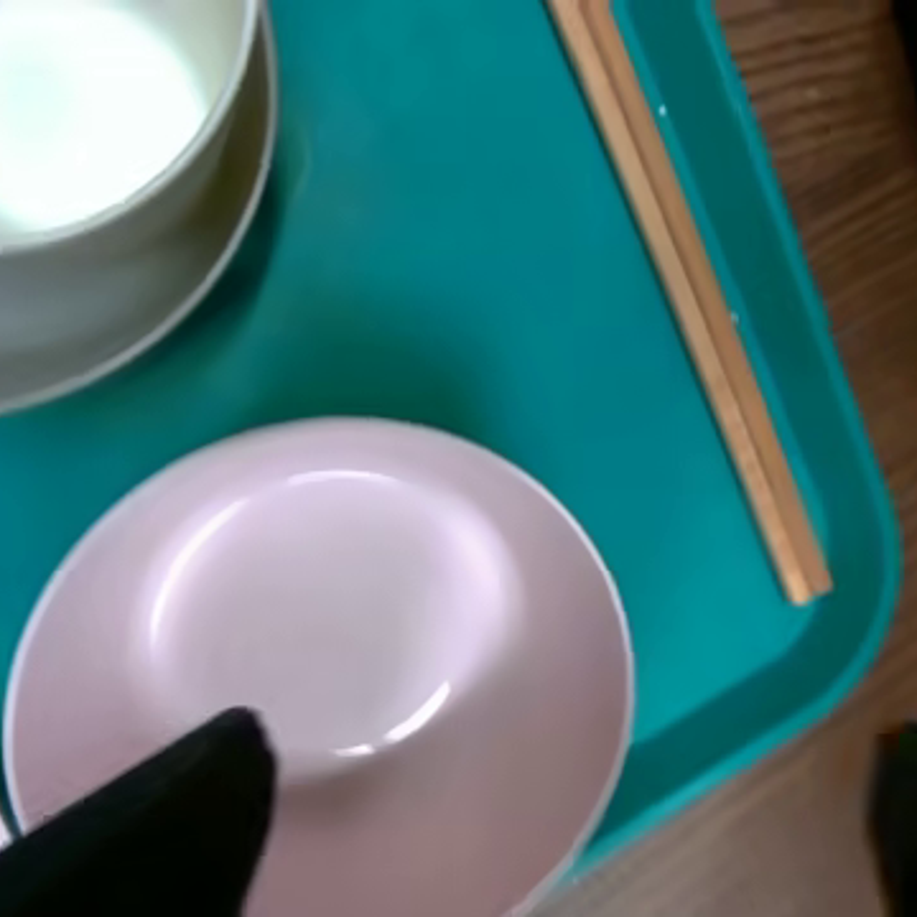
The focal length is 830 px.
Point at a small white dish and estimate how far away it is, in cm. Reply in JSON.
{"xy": [332, 635], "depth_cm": 20.6}
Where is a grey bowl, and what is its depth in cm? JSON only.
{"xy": [14, 332], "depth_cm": 16.5}
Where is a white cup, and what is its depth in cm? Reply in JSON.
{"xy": [62, 103], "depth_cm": 17.7}
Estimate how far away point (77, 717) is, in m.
0.166
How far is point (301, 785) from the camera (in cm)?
20.7
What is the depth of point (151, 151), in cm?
18.3
